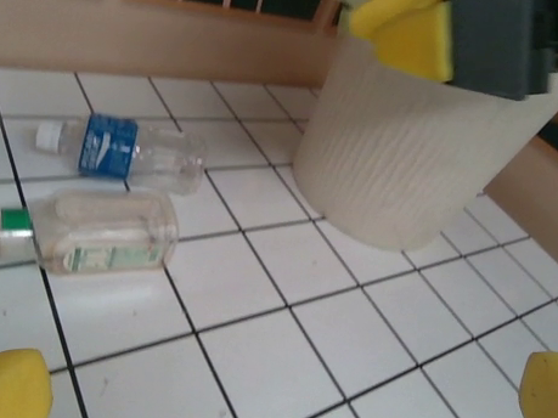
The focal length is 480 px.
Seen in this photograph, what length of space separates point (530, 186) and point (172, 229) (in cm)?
65.8

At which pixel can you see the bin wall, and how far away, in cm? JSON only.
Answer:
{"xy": [416, 150], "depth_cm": 48.8}

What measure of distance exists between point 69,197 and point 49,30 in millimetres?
284

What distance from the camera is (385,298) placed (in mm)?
524

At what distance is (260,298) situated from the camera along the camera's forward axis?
0.458m

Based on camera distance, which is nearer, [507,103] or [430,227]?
[507,103]

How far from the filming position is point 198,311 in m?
0.420

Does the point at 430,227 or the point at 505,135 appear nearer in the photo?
the point at 505,135

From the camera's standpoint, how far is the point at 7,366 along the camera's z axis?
0.272 ft

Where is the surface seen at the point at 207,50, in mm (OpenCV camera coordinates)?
(-106, -234, 705)

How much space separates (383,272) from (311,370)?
177 millimetres

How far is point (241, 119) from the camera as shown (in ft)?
2.241

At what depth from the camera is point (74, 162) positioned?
1.569 ft

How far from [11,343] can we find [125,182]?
0.204m

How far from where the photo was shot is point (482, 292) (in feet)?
1.964

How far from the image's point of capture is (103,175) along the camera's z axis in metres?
0.468

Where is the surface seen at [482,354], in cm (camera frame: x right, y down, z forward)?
(21.8, 15.6, 51.7)

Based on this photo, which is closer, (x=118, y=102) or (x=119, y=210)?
(x=119, y=210)
